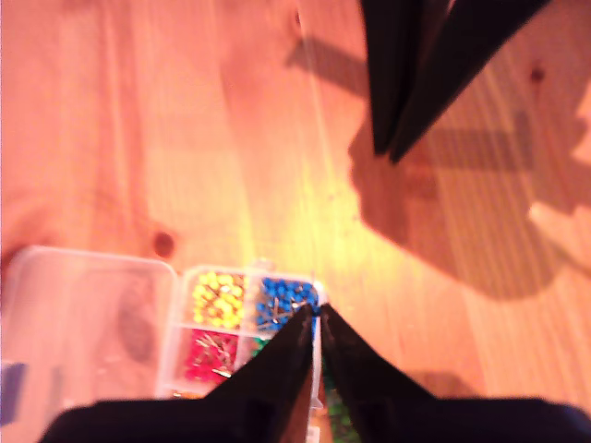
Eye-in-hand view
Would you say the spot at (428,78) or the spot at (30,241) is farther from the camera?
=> The spot at (30,241).
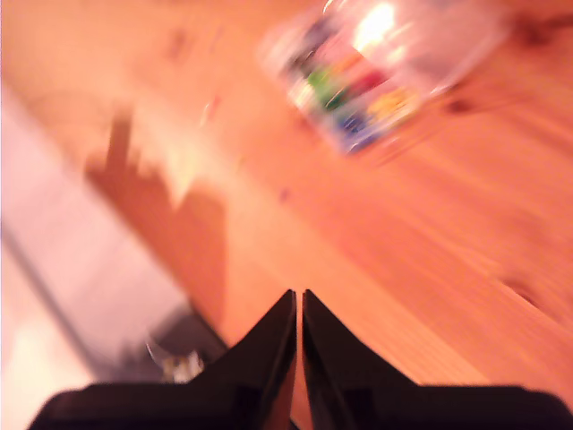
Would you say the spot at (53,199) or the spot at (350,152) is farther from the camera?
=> The spot at (53,199).
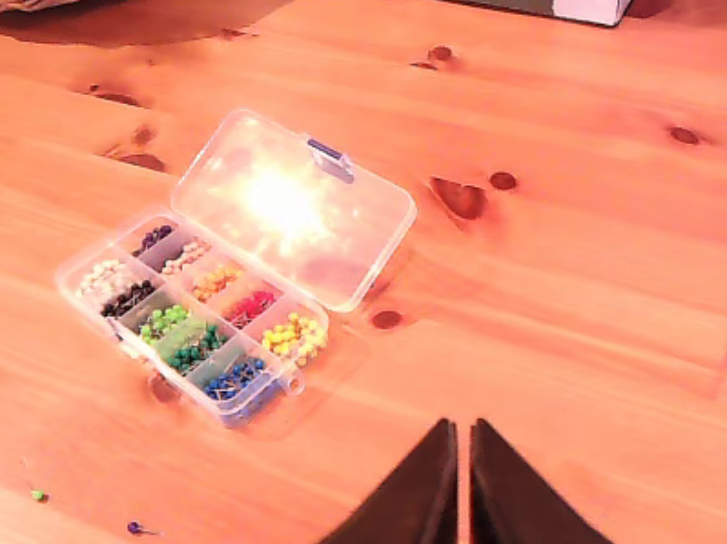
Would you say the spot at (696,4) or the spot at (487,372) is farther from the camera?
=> The spot at (696,4).
